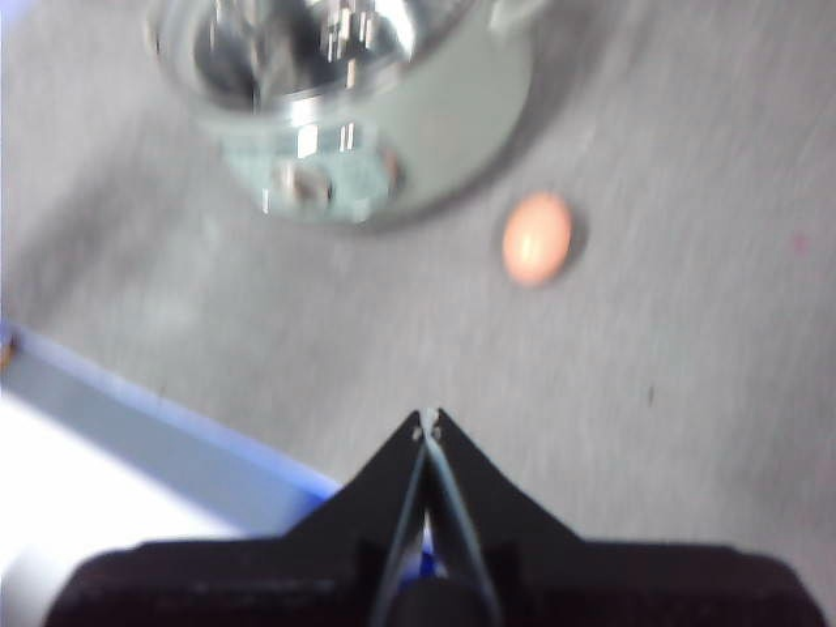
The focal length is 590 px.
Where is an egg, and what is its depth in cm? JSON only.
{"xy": [538, 237], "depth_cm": 37.5}
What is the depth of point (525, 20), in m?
0.351
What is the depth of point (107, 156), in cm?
58.9
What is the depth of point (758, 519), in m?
0.309
